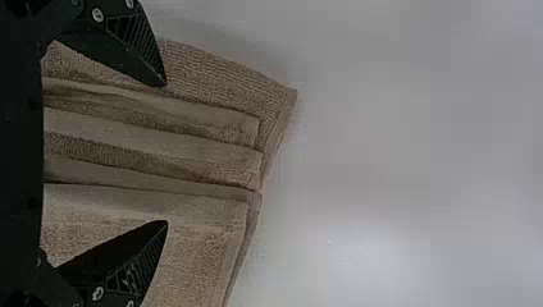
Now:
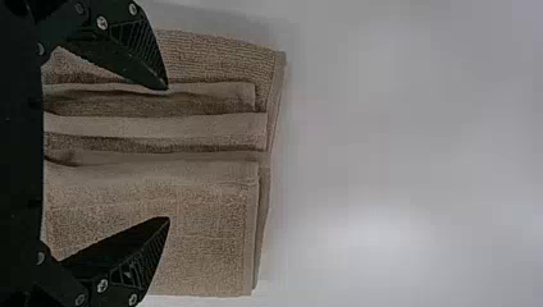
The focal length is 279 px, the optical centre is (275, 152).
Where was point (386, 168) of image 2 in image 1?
[363, 219]
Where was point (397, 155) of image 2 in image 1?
[376, 208]
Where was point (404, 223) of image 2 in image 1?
[378, 275]
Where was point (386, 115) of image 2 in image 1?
[366, 167]
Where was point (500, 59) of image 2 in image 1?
[492, 121]
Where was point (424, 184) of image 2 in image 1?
[402, 239]
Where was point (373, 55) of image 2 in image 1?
[357, 105]
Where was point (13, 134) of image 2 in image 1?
on the gripper
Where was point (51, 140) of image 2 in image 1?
hidden
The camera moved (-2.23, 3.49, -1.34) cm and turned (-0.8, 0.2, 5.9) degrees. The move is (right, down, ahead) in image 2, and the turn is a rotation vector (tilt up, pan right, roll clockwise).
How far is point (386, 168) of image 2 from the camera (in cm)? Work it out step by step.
In image 1: (363, 219)
Lens distortion: small
With the camera's turn undone = (363, 219) rotated by (0.8, -0.2, -5.9) degrees = (368, 206)
Shift in y = 206 - 168 = 38 px
Pixels from centre = 206 - 152 = 54 px
Depth = (focal length × move down - pixels from centre × move ahead) / shift = (279 × 3.49 - 54 × (-1.34)) / 38 = (973.71 - (-72.36)) / 38 = 1046.07 / 38 = 27.5 cm
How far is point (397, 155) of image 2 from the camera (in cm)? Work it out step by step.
In image 1: (376, 208)
Lens distortion: small
With the camera's turn undone = (376, 208) rotated by (0.8, -0.2, -5.9) degrees = (380, 193)
Shift in y = 193 - 155 = 38 px
Pixels from centre = 193 - 152 = 41 px
Depth = (focal length × move down - pixels from centre × move ahead) / shift = (279 × 3.49 - 41 × (-1.34)) / 38 = (973.71 - (-54.94)) / 38 = 1028.65 / 38 = 27.1 cm
